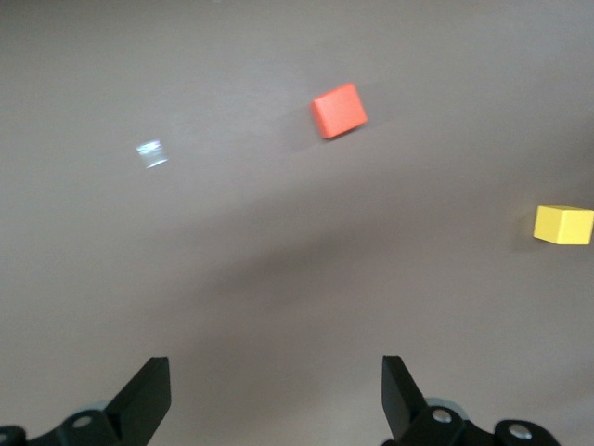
Suppose the picture is drawn on a screen starting at its top row. Which shows up first, the small matte red cube near <337, 111> or the yellow cube near <561, 225>? the small matte red cube
Were the photo reflected across its vertical midline, where would the yellow cube near <561, 225> end up, right or left? left
If the yellow cube near <561, 225> and the small matte red cube near <337, 111> swapped places, would the yellow cube near <561, 225> end up farther right in the picture? no
